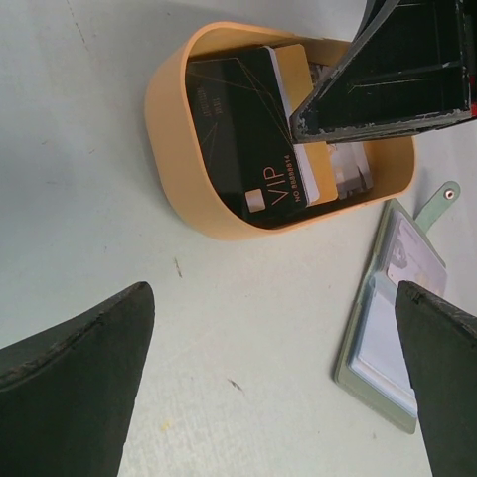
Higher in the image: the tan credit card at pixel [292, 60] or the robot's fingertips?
The tan credit card at pixel [292, 60]
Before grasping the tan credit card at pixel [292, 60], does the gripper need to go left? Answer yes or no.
No
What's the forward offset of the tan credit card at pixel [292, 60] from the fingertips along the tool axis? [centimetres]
14.9 centimetres
